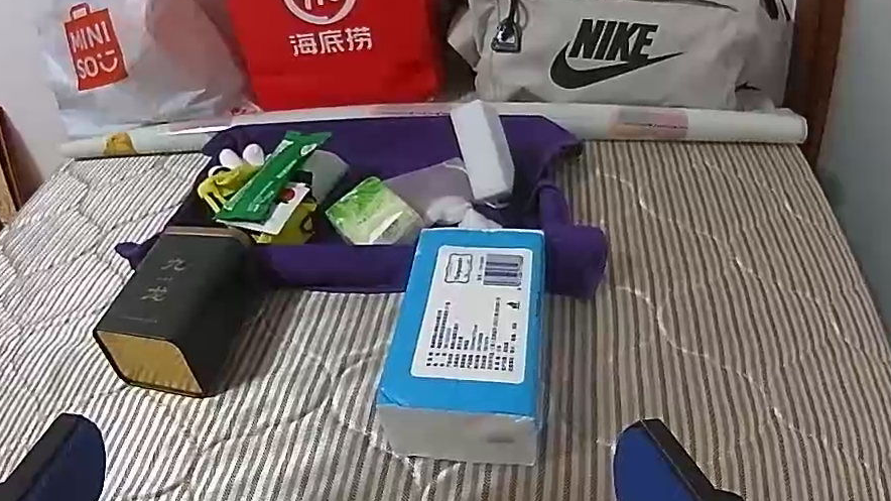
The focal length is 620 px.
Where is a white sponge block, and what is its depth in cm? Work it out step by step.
Location: (479, 130)
Edges: (470, 102), (499, 201)
Size in the image = √((499 - 470)² + (201 - 102)²) = 103 px
True size ≈ 8.6 cm
Distance = focal length · true size / size in the image = 620 · 8.6 / 103 = 51.8 cm
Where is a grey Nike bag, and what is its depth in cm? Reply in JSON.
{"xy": [597, 25], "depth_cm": 57.3}
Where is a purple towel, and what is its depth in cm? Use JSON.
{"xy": [400, 144], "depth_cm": 62.3}
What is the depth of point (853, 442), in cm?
29.8
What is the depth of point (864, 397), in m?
0.320
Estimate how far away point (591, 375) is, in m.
0.391
